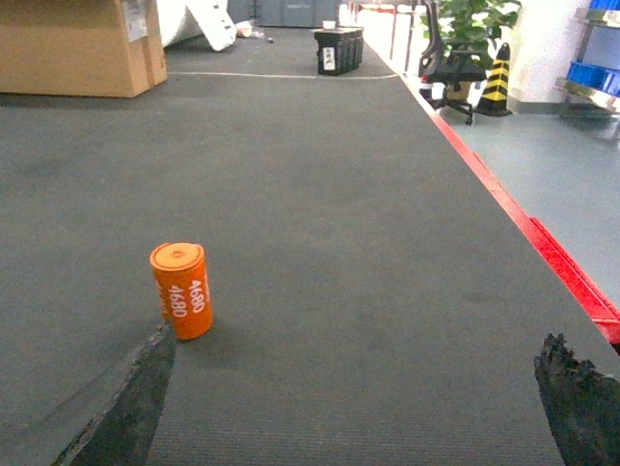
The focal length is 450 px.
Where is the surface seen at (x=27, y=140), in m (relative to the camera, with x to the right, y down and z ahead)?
(-0.555, -0.182, 0.873)

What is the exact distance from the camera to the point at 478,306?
463 millimetres

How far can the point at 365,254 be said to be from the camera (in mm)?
542

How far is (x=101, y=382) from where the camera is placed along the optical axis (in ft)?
0.26

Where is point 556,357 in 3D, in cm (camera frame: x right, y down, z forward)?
(5.2, 2.7, 9.5)

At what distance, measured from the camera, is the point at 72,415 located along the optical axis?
70 millimetres

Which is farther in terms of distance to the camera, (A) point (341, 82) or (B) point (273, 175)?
(A) point (341, 82)

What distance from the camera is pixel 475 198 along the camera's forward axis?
0.70 m

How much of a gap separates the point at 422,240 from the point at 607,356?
236mm

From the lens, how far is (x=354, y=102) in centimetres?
120.1

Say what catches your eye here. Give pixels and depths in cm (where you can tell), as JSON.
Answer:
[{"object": "orange cap", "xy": [184, 290], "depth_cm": 37.3}, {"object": "striped cone", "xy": [495, 77]}]

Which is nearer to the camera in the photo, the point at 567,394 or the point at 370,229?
the point at 567,394

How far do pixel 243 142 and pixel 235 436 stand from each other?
664 mm

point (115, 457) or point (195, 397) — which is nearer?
point (115, 457)

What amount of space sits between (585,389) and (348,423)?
27.8 cm

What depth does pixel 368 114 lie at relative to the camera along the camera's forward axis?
1.09 m

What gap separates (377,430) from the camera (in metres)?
0.34
